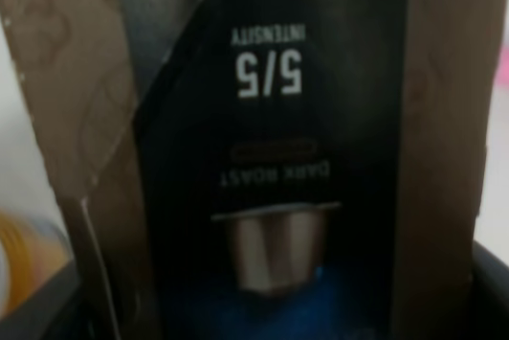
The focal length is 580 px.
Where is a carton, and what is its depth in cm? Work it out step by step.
Pixel: (255, 77)
Opposite edges: (34, 129), (485, 129)
Apparent size = 485 - 34 = 451 px
Physical size: about 6.5 cm
Depth = focal length * physical size / apparent size = 580 * 6.5 / 451 = 8.4 cm
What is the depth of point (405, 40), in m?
0.08
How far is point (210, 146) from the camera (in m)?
0.08
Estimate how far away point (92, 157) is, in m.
0.08
